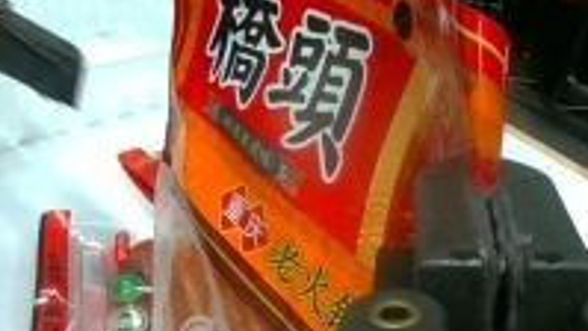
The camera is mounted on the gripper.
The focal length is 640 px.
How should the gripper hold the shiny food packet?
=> It should grip the packet firmly but gently by its edge so the packaging doesn't tear or burst.
Please tell me the depth of the spot at pixel [394, 101] as seen from the camera. I need it in centimetres. No need to be exact. Use a full sentence.
=> Seen from the camera, the spot at pixel [394, 101] lies at a depth of 11 cm.
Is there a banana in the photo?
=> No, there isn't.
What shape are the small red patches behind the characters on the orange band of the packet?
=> They are diamond-shaped.
What's the camera depth reading for the spot at pixel [243, 10]? I need it in centimetres. No need to be exact. Use a full sentence.
=> From where the picture was taken, the spot at pixel [243, 10] is about 15 cm away.
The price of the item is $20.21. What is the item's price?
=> $20.21
which one is more distant the bag seen at [296, 84] or the spot at pixel [406, 305]
Use a full sentence.
=> In this photo, of the bag seen at [296, 84] and the spot at pixel [406, 305], the more distant one is the bag seen at [296, 84].
